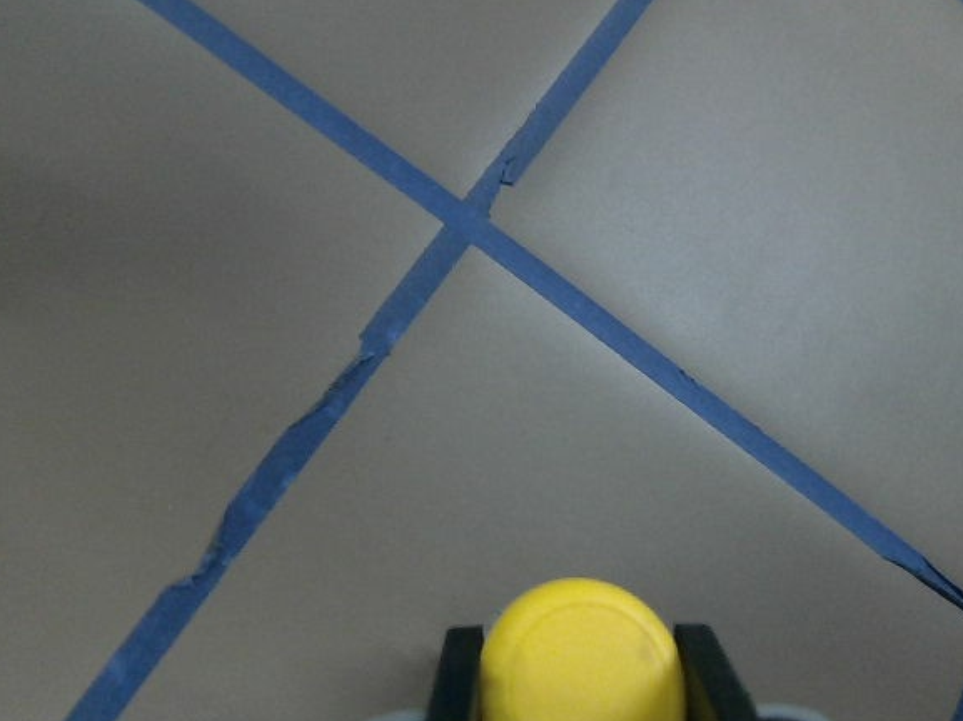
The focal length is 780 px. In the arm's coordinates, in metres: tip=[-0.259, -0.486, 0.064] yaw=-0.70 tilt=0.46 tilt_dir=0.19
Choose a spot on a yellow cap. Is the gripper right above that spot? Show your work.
Yellow cap: at (584, 710)
Going straight down, the gripper lands at: (576, 673)
Gap right in the picture ≈ -0.007 m
Gap up in the picture ≈ -0.003 m
Picture right, in the arm's axes = (cos(yaw), sin(yaw)) = (cos(-0.70), sin(-0.70)) = (0.765, -0.644)
Picture up, in the arm's axes = (-sin(yaw), cos(yaw)) = (0.644, 0.765)
Move = gap right × picture right + gap up × picture up = -0.007 × (0.765, -0.644) + (-0.003) × (0.644, 0.765) = (-0.007, 0.002) m
New position = tip + move = (-0.259, -0.486) + (-0.007, 0.002) = (-0.266, -0.484) m
Distance to move = √((-0.007)² + 0.002²) = 0.007 m
Lined up (within 0.02 m)? 0.007 < 0.02, so yes
